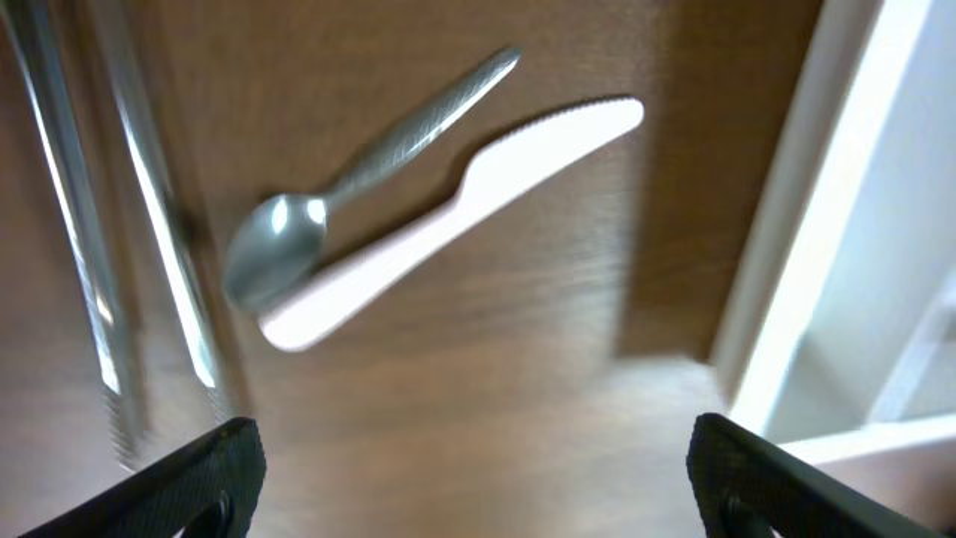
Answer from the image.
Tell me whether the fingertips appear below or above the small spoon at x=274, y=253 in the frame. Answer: below
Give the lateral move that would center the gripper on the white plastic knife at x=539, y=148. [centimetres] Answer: 2.4 centimetres to the right
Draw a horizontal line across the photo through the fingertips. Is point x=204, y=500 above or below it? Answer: below
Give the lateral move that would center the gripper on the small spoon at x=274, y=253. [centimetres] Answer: 7.6 centimetres to the left
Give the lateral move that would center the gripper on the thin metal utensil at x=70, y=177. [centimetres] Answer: 13.4 centimetres to the left
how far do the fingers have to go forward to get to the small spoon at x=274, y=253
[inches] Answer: about 3.7 inches
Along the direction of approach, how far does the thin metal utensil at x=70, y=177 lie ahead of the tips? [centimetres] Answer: about 8.5 centimetres
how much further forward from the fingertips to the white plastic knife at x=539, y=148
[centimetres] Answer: about 11.7 centimetres
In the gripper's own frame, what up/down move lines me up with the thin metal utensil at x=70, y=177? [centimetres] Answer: 3.0 centimetres up
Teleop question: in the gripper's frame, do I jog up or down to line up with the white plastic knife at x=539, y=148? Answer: up
